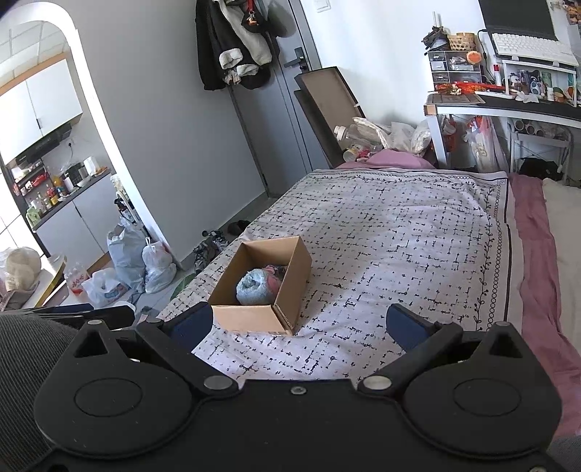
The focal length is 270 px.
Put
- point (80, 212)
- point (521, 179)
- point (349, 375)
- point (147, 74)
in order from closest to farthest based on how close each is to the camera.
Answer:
point (349, 375) < point (521, 179) < point (147, 74) < point (80, 212)

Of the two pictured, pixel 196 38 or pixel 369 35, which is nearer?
pixel 369 35

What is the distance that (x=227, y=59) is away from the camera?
1234 millimetres

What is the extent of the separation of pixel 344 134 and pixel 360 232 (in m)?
0.630

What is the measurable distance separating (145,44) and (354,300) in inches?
69.33

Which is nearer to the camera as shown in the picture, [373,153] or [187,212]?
[373,153]

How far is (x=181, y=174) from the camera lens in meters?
1.564

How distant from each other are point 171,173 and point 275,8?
3.882 ft

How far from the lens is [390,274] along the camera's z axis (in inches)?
20.65

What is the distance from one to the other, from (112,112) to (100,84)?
0.198 meters

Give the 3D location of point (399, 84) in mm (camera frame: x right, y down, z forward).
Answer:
(495, -762, 1108)

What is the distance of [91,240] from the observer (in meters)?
2.052

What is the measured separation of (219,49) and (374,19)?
871 mm

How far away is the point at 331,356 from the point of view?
41.5 centimetres

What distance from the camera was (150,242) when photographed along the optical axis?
167.0 cm

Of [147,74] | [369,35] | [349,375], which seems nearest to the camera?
[349,375]

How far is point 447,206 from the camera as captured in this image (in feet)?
2.076

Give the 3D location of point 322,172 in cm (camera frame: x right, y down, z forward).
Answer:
(9.9, -27.0, 106.1)

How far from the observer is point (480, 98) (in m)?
0.691

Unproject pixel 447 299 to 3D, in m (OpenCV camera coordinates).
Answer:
(0.271, 0.109, 0.431)

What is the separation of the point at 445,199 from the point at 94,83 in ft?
5.656

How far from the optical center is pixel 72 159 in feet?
6.661

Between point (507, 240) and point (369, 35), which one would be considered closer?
point (507, 240)
